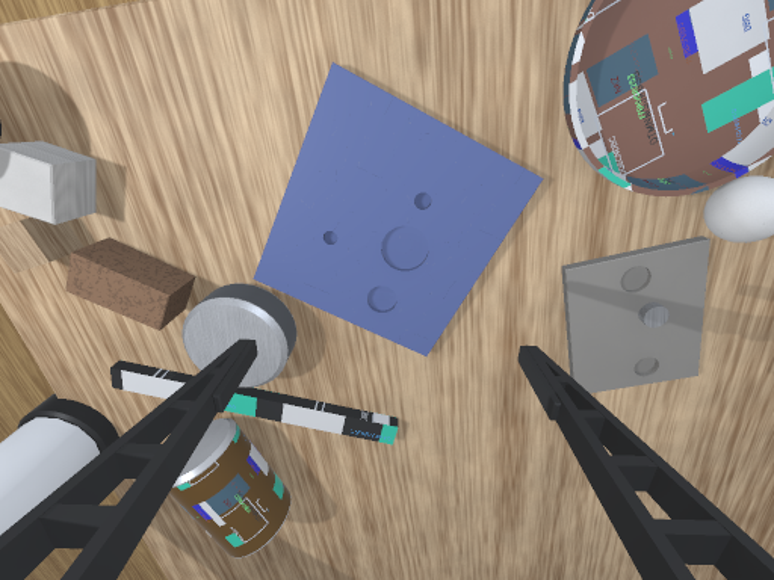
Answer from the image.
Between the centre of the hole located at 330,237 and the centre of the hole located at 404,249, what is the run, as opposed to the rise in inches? Approx. 2.2 in
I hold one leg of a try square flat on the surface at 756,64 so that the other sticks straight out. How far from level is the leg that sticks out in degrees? Approx. 90°
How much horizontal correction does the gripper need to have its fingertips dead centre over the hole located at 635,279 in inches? Approx. 7.2 in
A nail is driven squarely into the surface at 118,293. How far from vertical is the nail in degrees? Approx. 0°
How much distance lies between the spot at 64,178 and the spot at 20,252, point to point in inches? Approx. 2.8 in
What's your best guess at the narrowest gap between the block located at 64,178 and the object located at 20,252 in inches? Approx. 0.3 in
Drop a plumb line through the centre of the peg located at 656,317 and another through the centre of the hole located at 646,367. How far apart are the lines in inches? Approx. 2.1 in
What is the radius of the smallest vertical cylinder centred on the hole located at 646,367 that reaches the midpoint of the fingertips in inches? Approx. 9.5 in
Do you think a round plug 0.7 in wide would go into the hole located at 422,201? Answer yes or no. No
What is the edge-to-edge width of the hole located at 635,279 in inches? Approx. 0.9 in
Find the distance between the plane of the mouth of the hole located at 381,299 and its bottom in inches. Approx. 0.2 in
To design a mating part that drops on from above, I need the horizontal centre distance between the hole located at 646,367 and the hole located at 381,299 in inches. Approx. 9.0 in
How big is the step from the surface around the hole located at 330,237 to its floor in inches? Approx. 0.2 in
